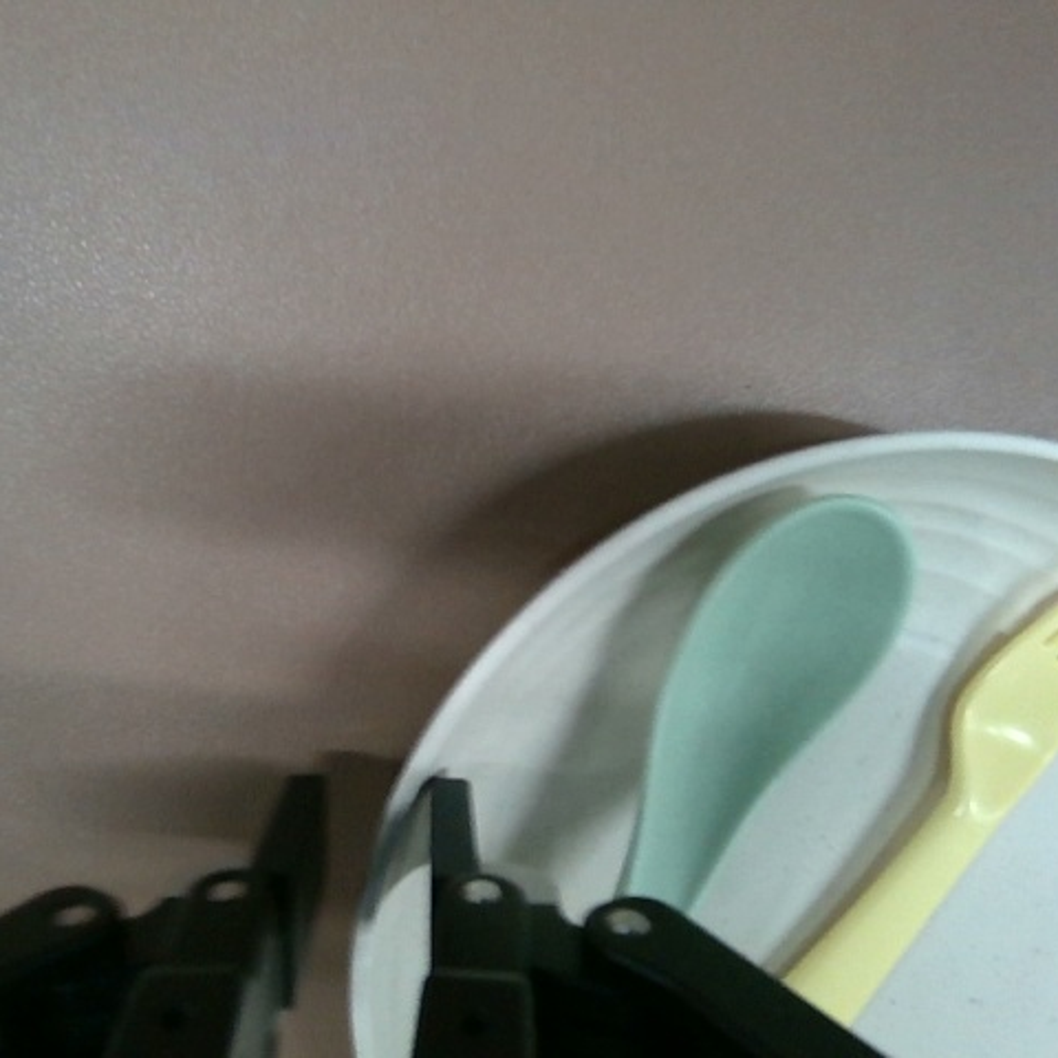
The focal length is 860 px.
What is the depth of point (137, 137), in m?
0.144
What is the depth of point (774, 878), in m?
0.175
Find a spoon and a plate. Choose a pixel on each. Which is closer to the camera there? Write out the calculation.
Spoon: at (794, 622), depth ≈ 15.4 cm
Plate: at (1015, 975), depth ≈ 19.3 cm
Comparison: 15.4 < 19.3
Closer: spoon
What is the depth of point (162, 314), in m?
0.149
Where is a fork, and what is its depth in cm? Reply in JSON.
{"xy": [1052, 671], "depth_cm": 17.1}
